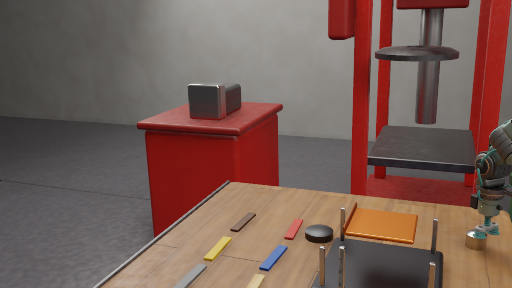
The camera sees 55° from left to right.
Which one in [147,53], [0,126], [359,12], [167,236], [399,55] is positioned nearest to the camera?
[167,236]

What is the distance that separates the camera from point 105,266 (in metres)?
2.963

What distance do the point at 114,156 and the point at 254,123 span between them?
2741mm

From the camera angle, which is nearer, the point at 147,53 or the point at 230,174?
the point at 230,174

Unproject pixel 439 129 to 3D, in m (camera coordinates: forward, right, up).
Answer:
(3.712, 1.393, 0.110)

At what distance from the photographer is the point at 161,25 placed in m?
6.136

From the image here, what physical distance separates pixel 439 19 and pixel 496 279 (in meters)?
2.329

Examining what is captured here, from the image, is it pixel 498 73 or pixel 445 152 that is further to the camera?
pixel 445 152

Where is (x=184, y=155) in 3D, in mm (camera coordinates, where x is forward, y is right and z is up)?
(2964, -433, -70)

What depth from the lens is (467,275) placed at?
1168mm

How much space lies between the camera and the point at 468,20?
4882 millimetres

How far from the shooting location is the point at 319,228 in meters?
1.380

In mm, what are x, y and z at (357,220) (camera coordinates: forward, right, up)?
(1154, 240, -181)

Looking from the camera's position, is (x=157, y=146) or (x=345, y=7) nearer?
(x=345, y=7)

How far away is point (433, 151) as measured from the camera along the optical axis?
3161 mm

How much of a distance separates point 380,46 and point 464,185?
1282 mm

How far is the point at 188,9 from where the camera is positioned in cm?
594.7

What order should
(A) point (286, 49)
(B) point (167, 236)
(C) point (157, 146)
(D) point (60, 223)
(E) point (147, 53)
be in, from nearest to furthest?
(B) point (167, 236)
(C) point (157, 146)
(D) point (60, 223)
(A) point (286, 49)
(E) point (147, 53)

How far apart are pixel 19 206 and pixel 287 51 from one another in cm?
323.9

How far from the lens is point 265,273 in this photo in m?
1.203

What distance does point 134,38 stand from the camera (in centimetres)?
632.6

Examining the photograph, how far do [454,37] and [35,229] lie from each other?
4.238 meters

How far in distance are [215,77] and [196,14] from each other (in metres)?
0.788
